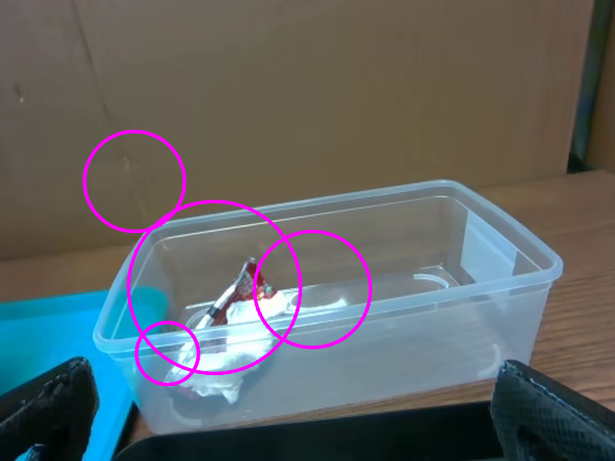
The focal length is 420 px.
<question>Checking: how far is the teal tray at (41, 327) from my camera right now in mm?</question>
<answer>438 millimeters.</answer>
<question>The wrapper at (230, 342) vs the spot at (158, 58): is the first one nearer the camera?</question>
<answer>Yes.</answer>
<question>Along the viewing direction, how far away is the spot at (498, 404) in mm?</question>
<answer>94 millimeters.</answer>
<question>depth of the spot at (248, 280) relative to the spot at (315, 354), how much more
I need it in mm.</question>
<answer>108 millimeters.</answer>
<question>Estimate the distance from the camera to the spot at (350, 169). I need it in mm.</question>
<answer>615 millimeters.</answer>
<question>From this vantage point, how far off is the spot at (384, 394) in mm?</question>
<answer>308 millimeters.</answer>
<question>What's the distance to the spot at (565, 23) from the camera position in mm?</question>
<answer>568 millimeters.</answer>
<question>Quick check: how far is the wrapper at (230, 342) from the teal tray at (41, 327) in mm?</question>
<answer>303 millimeters.</answer>
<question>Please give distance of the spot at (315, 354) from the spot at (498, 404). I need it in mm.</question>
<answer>189 millimeters.</answer>
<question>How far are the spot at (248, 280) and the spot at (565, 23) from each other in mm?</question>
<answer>550 millimeters.</answer>
